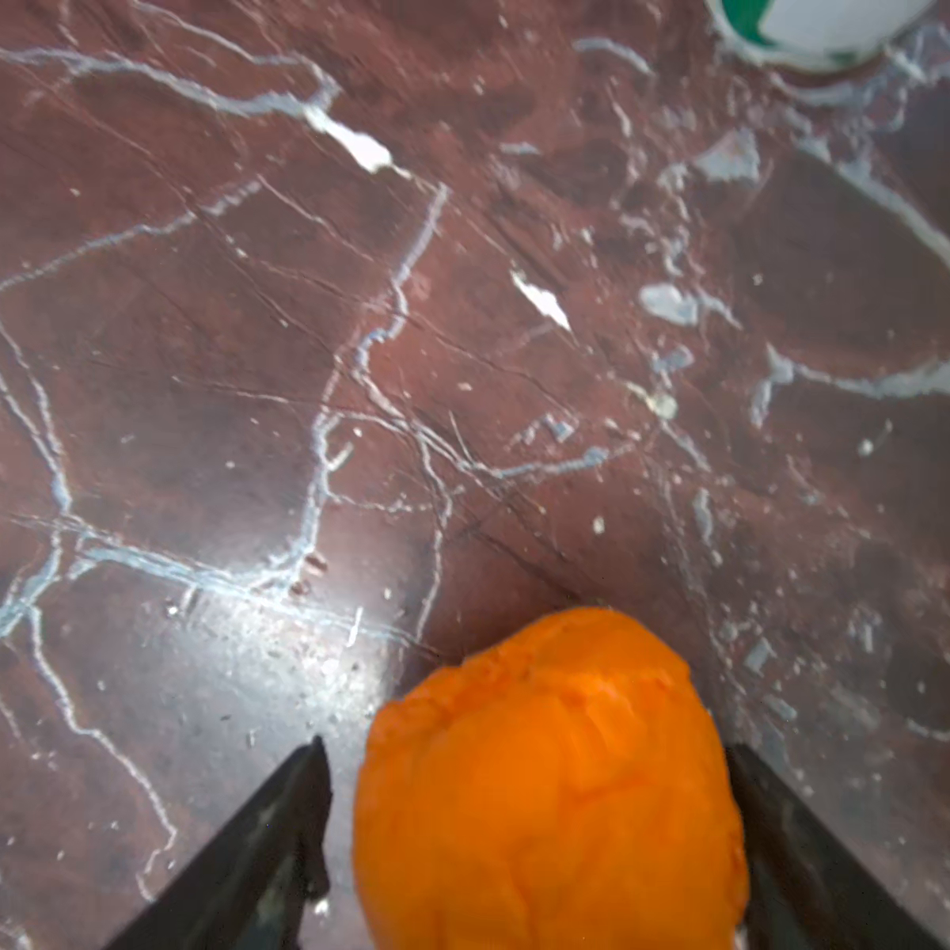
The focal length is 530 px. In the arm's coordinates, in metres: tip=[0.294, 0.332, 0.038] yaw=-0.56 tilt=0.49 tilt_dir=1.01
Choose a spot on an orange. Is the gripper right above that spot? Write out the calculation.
Orange: at (545, 816)
Spot straight below the gripper: (522, 772)
Error right in the picture ≈ 0.003 m
Error up in the picture ≈ 0.011 m, after correcting for the viewing angle (in raw pixels, the point is below the landing spot)
Picture right, in the arm's axes = (cos(yaw), sin(yaw)) = (cos(-0.56), sin(-0.56)) = (0.847, -0.531)
Picture up, in the arm's axes = (-sin(yaw), cos(yaw)) = (0.531, 0.847)
Move = error right * picture right + error up * picture up = 0.003 * (0.847, -0.531) + 0.011 * (0.531, 0.847) = (0.008, 0.008) m
Goal = tip + move = (0.294, 0.332) + (0.008, 0.008) = (0.302, 0.340) m
Length of the move = sqrt(0.008^2 + 0.008^2) = 0.011 m
Lined up (within 0.02 m)? 0.011 < 0.02, so yes
